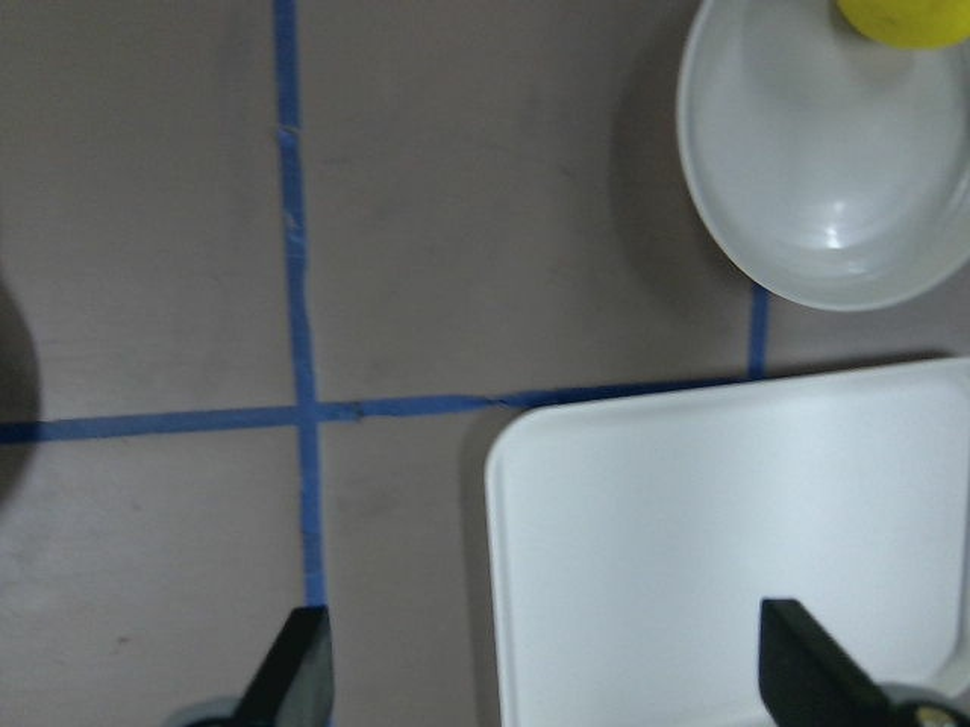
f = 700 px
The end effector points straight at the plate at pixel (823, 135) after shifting 6.3 inches to the right and 6.0 inches up.
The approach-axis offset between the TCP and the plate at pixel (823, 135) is 8.6 inches.
